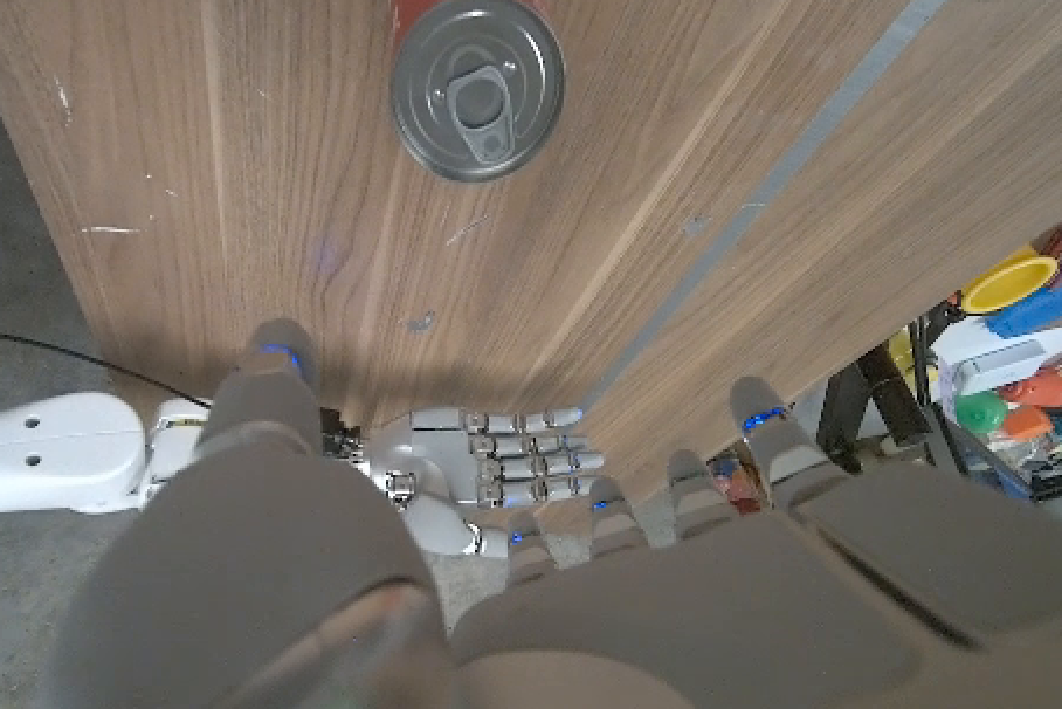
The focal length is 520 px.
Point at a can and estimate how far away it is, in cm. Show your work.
Position in the image: (478, 59)
Edges: (391, 78), (562, 78)
Apparent size = 562 - 391 = 171 px
True size: about 6.4 cm
Distance from the camera = focal length * true size / apparent size = 520 * 6.4 / 171 = 19.5 cm
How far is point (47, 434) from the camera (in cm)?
35.7
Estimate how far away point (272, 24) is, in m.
0.260
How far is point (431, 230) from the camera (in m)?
0.372
